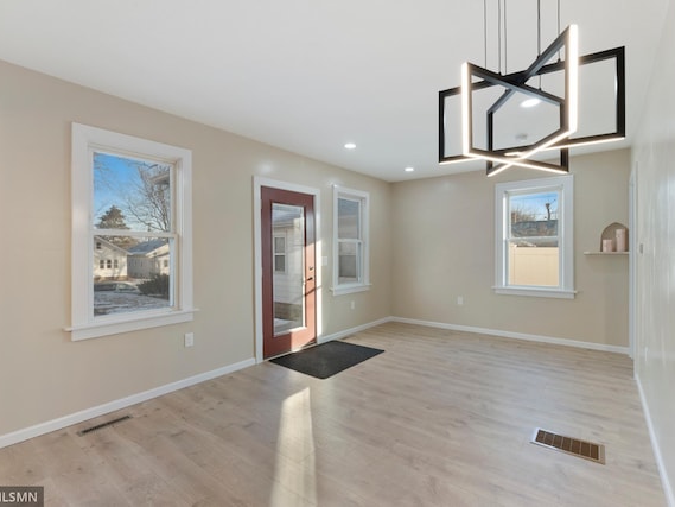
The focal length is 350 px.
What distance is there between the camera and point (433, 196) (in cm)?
594

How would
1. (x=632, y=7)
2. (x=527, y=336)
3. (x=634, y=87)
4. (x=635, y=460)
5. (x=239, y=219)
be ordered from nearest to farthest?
(x=632, y=7) < (x=635, y=460) < (x=634, y=87) < (x=239, y=219) < (x=527, y=336)

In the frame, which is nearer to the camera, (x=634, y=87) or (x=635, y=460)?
(x=635, y=460)

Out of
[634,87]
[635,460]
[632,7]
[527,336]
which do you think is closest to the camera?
[632,7]

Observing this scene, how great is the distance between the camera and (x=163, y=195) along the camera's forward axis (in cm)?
341

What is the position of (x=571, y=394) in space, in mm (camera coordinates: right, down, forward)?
(2141, 1290, 3131)

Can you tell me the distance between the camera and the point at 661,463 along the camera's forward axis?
202 centimetres

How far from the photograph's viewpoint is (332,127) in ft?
12.0

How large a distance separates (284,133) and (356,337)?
10.2 feet

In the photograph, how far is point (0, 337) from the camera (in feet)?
7.99

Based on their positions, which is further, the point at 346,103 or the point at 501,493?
the point at 346,103

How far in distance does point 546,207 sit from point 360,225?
2805 mm

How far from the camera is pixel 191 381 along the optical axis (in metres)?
3.50

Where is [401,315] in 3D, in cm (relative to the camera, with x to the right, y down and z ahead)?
(119, 114, 641)

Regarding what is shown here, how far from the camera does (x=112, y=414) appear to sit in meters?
2.89

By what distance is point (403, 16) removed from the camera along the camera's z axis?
1924 mm

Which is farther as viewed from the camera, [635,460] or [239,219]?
[239,219]

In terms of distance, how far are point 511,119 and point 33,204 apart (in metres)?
4.10

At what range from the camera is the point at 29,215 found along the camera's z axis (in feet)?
8.35

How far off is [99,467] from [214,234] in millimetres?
2136

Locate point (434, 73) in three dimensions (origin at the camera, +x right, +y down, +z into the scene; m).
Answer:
(0.71, -1.30, 2.50)

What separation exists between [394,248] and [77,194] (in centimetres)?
487

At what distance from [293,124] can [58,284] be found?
2.42 m
